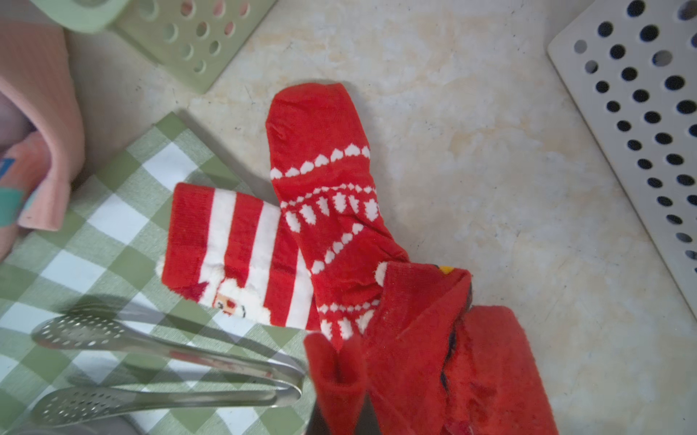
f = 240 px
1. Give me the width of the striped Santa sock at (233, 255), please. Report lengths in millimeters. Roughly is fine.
90
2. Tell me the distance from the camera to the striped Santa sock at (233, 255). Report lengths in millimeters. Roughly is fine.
161
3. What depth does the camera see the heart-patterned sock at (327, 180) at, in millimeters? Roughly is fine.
166
